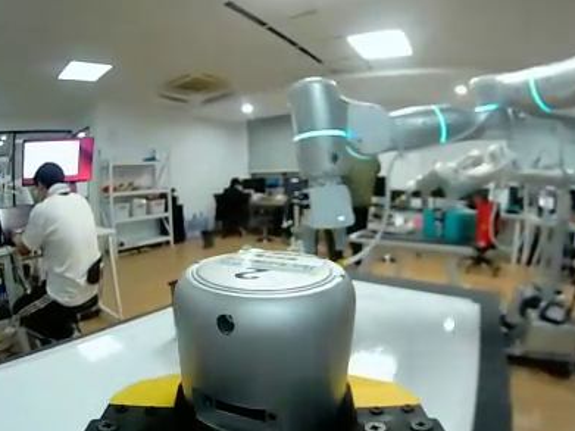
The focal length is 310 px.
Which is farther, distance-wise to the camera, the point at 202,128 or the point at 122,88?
the point at 202,128

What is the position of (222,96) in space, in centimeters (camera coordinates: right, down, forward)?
(-106.0, -202.6, 491.4)

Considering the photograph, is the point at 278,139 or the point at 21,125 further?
the point at 278,139

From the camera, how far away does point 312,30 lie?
278.2 centimetres

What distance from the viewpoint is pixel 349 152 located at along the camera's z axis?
57.4 cm

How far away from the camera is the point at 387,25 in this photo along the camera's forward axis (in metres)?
2.567

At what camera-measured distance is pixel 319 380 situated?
7.0 cm

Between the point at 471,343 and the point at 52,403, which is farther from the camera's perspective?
the point at 471,343

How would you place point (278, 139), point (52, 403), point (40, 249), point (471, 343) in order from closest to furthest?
point (52, 403) < point (471, 343) < point (40, 249) < point (278, 139)

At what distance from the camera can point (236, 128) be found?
6.497 m

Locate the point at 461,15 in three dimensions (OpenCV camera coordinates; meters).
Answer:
(1.600, -1.870, 2.094)

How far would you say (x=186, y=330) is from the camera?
0.241ft

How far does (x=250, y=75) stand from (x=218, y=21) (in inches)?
62.16

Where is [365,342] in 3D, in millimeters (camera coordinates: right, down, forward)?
(136, 213, 490)

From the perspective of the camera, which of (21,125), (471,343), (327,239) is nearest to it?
(471,343)

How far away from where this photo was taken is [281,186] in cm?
627.2

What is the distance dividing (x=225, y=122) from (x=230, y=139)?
0.362 meters

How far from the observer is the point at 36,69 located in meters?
2.581

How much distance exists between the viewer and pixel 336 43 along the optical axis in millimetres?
3076

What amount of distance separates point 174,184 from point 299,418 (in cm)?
578.9

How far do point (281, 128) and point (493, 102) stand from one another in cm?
584.1

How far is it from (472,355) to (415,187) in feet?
4.835

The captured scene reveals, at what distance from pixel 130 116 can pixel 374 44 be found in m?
3.984
